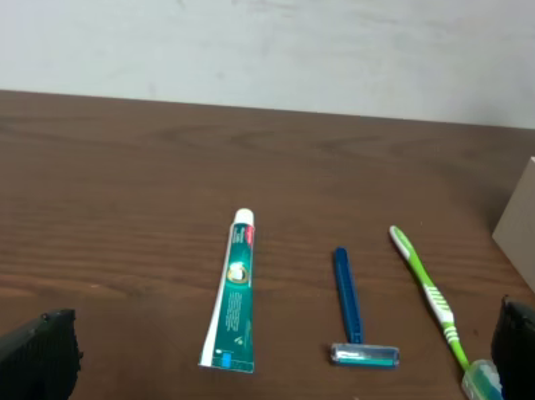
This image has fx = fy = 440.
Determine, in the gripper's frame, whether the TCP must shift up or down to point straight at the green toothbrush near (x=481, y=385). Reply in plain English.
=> In the end effector's frame, pointing straight at the green toothbrush near (x=481, y=385) requires the gripper to move down.
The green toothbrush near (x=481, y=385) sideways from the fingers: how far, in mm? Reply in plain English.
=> With respect to the gripper tips, the lateral displacement of the green toothbrush near (x=481, y=385) is 125 mm right.
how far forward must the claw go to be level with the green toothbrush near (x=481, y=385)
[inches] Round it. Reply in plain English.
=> In the gripper's forward direction, the gap from the tips to the green toothbrush near (x=481, y=385) measures 4 in.
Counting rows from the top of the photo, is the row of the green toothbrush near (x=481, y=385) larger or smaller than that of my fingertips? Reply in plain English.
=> The row number is larger for the green toothbrush near (x=481, y=385).
